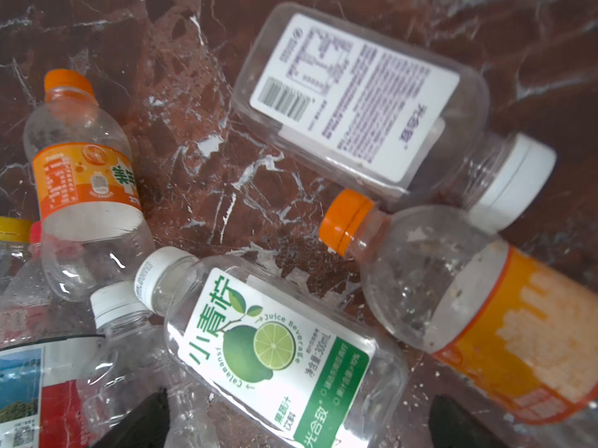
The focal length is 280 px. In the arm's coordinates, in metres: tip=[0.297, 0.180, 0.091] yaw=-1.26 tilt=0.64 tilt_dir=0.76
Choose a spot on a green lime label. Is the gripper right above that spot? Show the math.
Green lime label: pixel (263, 346)
Spot straight below the gripper: (318, 368)
Error right in the image ≈ -0.030 m
Error up in the image ≈ 0.008 m
Image right, in the arm's axes = (cos(yaw), sin(yaw)) = (cos(-1.26), sin(-1.26)) = (0.306, -0.952)
Image up, in the arm's axes = (-sin(yaw), cos(yaw)) = (0.952, 0.306)
Move = error right * image right + error up * image up = -0.030 * (0.306, -0.952) + 0.008 * (0.952, 0.306) = (-0.002, 0.031) m
Goal = tip + move = (0.297, 0.180) + (-0.002, 0.031) = (0.295, 0.211) m
Length of the move = sqrt((-0.002)^2 + 0.031^2) = 0.031 m
Lined up (within 0.02 m)? 0.031 >= 0.02, so no
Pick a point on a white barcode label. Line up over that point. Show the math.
White barcode label: pixel (279, 96)
Spot straight below the gripper: (318, 368)
Error right in the image ≈ -0.019 m
Error up in the image ≈ 0.132 m
Image right, in the arm's axes = (cos(yaw), sin(yaw)) = (cos(-1.26), sin(-1.26)) = (0.306, -0.952)
Image up, in the arm's axes = (-sin(yaw), cos(yaw)) = (0.952, 0.306)
Move = error right * image right + error up * image up = -0.019 * (0.306, -0.952) + 0.132 * (0.952, 0.306) = (0.120, 0.058) m
Goal = tip + move = (0.297, 0.180) + (0.120, 0.058) = (0.417, 0.238) m
Length of the move = sqrt(0.120^2 + 0.058^2) = 0.133 m
Already lined up (within 0.02 m)? 0.133 >= 0.02, so no
